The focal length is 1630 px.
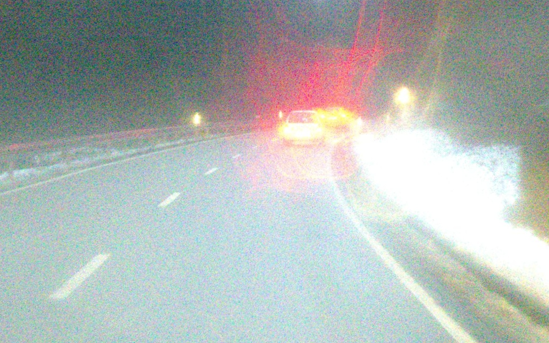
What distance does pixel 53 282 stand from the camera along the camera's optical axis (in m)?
14.9

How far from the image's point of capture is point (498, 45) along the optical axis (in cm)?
4380

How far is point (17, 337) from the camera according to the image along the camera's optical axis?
36.4ft

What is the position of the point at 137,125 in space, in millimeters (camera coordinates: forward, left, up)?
(78598, 6614, 2226)

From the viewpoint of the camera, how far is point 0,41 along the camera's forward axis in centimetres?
5514

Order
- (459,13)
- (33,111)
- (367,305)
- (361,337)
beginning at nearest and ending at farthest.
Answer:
1. (361,337)
2. (367,305)
3. (459,13)
4. (33,111)

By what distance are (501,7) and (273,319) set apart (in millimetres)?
32390

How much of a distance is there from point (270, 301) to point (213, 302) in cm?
54

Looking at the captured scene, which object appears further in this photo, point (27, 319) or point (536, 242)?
point (536, 242)

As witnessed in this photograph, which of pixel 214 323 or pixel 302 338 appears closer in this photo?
pixel 302 338

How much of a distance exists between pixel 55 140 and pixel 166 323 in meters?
45.7

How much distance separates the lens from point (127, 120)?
78.6 meters

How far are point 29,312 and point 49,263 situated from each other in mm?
4088

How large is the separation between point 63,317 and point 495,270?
14.3 feet

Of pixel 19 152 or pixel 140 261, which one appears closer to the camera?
pixel 140 261

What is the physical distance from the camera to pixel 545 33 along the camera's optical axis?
143 ft

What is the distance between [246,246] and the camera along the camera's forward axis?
60.8ft

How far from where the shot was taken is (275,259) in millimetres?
16806

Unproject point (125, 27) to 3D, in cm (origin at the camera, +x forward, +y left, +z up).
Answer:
(7922, 725, 698)

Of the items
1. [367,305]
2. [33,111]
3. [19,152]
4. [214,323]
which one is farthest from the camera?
[33,111]

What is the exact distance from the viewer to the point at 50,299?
1339 cm

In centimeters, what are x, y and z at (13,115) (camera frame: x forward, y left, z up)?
(5294, 851, 182)

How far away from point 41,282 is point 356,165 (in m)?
11.9
